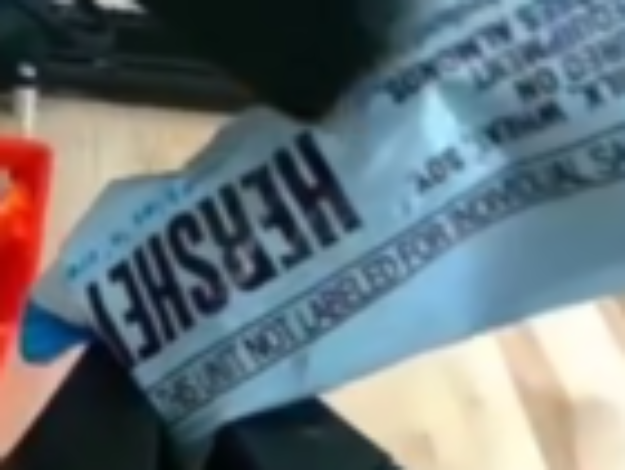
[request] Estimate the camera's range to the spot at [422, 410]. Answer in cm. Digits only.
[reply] 44.4
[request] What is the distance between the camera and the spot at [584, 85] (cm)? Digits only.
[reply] 8.6
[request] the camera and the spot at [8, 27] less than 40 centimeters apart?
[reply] No.
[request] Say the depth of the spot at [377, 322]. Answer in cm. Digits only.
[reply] 9.0
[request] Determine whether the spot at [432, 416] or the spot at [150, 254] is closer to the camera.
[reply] spot at [150, 254]
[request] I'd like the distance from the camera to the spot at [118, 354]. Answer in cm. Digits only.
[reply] 9.2
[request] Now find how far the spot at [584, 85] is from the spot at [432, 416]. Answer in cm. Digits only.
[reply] 36.7
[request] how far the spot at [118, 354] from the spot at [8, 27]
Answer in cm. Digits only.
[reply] 49.8
